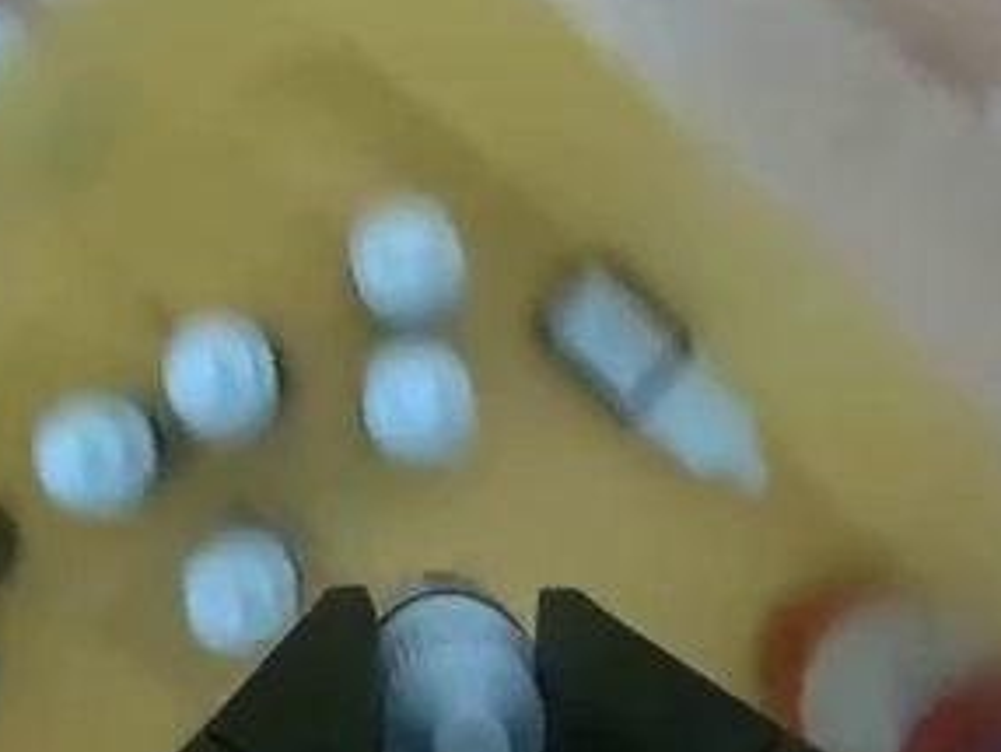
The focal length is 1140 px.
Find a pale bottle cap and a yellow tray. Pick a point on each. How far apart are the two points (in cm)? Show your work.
Pale bottle cap: at (218, 372), depth ≈ 17.2 cm
Yellow tray: at (313, 61), depth ≈ 21.0 cm
Difference across the image ≈ 6.1 cm
Depth difference = 21.0 − 17.2 = 3.8 cm
Total distance = √(difference across the image² + depth difference²) = √(6.1² + 3.8²) = 7.2 cm
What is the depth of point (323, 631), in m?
0.094
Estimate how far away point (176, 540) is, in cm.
21.7
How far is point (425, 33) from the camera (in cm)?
20.9
